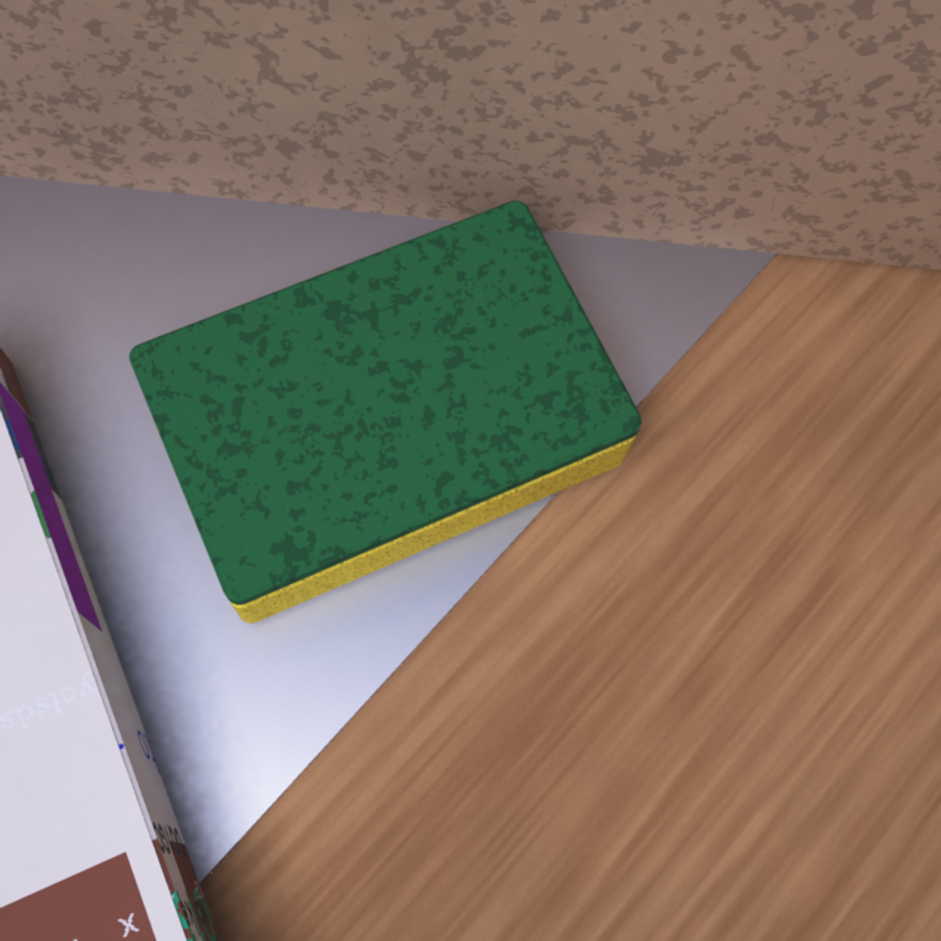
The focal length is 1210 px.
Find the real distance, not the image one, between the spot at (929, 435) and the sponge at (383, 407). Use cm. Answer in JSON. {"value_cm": 14.9}
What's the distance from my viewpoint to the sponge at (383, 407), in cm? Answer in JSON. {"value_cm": 28.9}
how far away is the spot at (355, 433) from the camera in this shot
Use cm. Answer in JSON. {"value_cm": 28.6}
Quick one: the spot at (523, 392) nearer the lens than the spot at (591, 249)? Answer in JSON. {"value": true}
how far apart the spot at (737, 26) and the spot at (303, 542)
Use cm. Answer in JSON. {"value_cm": 14.7}
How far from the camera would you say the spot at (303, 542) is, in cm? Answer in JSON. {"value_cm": 27.7}
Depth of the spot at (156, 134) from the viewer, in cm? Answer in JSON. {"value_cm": 31.1}
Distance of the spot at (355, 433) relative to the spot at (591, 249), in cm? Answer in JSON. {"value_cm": 9.5}
